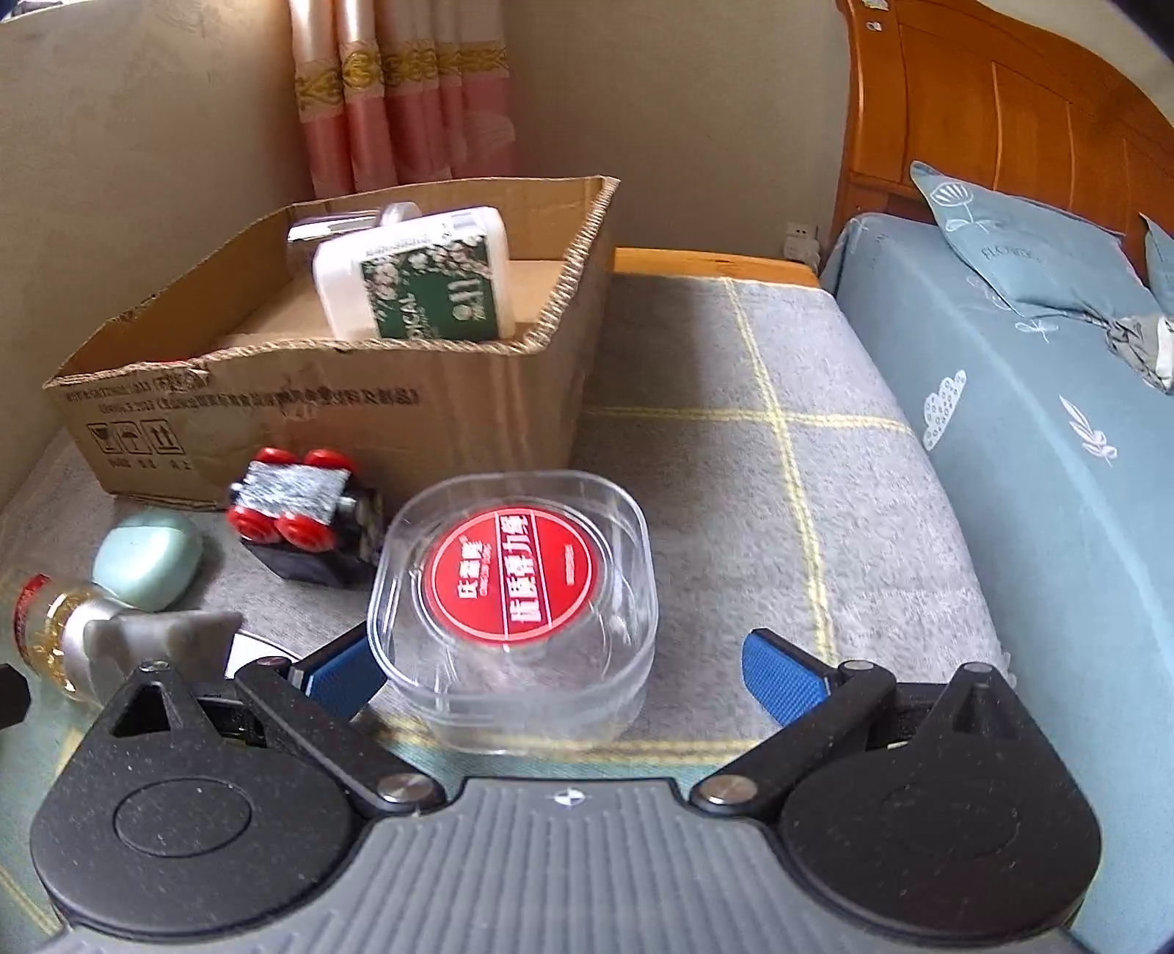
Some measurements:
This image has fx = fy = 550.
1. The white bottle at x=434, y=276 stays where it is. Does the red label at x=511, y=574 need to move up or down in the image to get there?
up
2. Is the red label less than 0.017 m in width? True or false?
false
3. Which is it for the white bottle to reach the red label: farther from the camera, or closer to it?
closer
